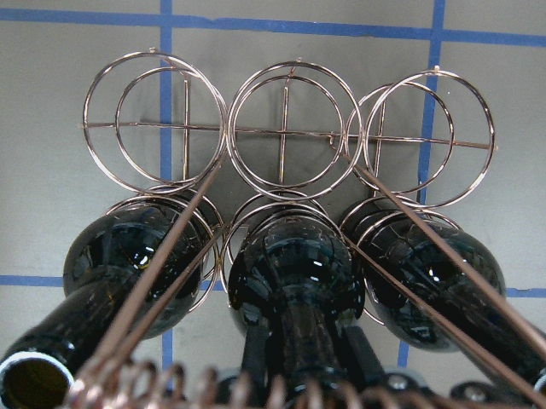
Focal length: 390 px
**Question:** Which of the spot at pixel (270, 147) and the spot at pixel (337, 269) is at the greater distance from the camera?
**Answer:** the spot at pixel (270, 147)

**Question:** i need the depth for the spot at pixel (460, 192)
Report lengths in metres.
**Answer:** around 0.378 m

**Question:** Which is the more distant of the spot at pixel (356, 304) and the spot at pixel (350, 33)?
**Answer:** the spot at pixel (350, 33)

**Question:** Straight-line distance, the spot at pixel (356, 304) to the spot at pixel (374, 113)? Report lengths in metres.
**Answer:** around 0.194 m

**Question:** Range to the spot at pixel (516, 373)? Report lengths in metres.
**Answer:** around 0.169 m

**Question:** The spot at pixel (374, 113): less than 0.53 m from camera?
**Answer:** yep

